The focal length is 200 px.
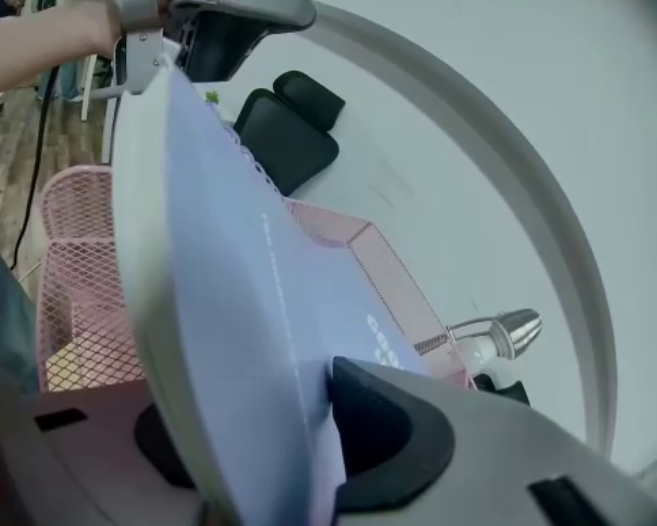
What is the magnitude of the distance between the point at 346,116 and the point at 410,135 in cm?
29.3

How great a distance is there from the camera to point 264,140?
2.805 ft

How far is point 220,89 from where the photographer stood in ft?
3.083

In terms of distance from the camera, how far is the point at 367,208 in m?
0.923

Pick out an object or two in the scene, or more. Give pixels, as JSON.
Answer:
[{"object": "notebook", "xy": [247, 320]}]

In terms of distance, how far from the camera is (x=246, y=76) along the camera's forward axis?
863 millimetres

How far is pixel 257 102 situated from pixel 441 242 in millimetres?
1072

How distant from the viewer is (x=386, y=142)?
80.2 centimetres

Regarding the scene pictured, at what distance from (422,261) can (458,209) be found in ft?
0.863

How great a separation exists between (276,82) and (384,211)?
790 millimetres

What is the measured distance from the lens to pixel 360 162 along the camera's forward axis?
2.843 ft

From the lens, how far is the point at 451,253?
33.17 inches

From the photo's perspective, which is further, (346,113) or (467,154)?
(346,113)

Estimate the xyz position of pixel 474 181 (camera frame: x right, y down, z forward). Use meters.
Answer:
(0.591, -0.314, 0.724)

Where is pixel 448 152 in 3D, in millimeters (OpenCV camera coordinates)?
(495, -430, 729)

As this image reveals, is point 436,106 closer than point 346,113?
Yes

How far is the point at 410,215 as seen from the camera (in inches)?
34.02

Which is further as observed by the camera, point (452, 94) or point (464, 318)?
point (464, 318)
